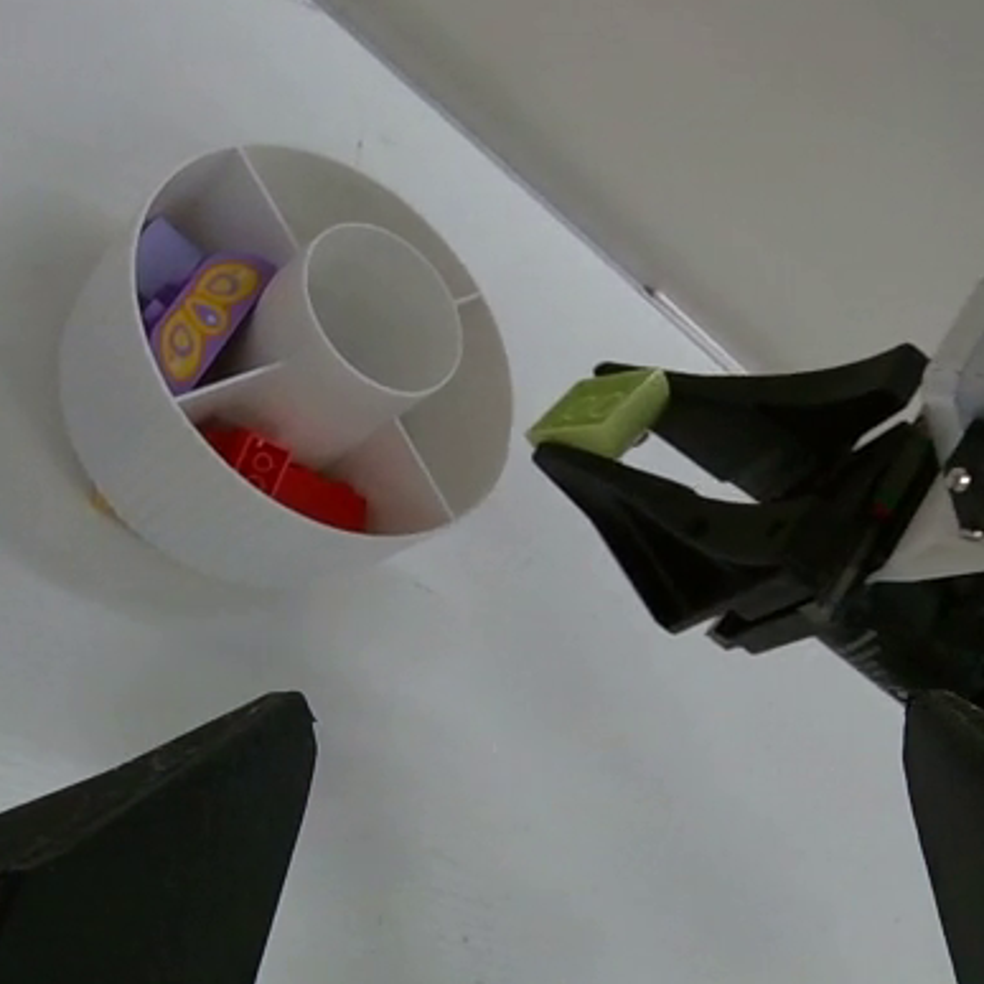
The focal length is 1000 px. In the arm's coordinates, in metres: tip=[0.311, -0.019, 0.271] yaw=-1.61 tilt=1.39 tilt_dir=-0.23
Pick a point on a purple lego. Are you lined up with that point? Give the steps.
Purple lego: at (222, 291)
Spot straight below the gripper: (36, 889)
Offset right in the image ≈ -0.012 m (measured in the arm's xy plane; from this camera angle, the point appears right of the landing spot)
Offset up in the image ≈ 0.179 m
Image right, in the arm's axes = (cos(yaw), sin(yaw)) = (cos(-1.61), sin(-1.61)) = (-0.039, -0.999)
Image up, in the arm's axes = (-sin(yaw), cos(yaw)) = (0.999, -0.039)
Move = offset right × image right + offset up × image up = -0.012 × (-0.039, -0.999) + 0.179 × (0.999, -0.039) = (0.179, 0.005) m
Target = tip + move = (0.311, -0.019) + (0.179, 0.005) = (0.490, -0.014) m
Length of the move = √(0.179² + 0.005²) = 0.179 m
Lined up (within 0.02 m)? 0.179 ≥ 0.02, so no
